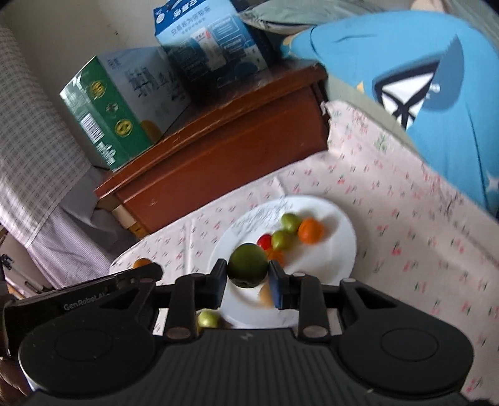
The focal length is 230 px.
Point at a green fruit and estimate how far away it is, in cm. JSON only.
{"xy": [248, 265], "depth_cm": 13.6}
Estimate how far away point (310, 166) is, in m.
0.405
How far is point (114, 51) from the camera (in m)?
0.301
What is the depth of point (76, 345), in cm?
4.1
